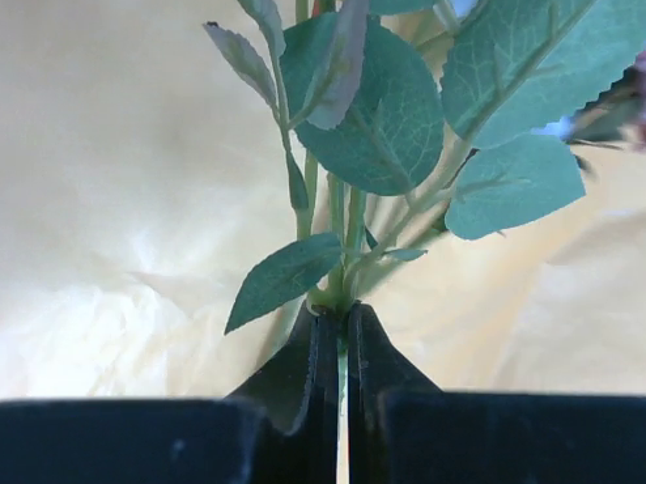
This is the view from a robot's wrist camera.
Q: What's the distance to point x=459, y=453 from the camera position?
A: Looks like 31 millimetres.
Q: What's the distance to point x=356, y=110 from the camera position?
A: Looks like 101 millimetres.
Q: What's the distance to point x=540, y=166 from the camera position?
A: Looks like 115 millimetres.
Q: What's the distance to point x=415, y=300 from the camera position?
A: Looks like 288 millimetres.
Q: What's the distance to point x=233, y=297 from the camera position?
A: Looks like 231 millimetres.
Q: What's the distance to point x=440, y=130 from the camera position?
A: Looks like 103 millimetres.
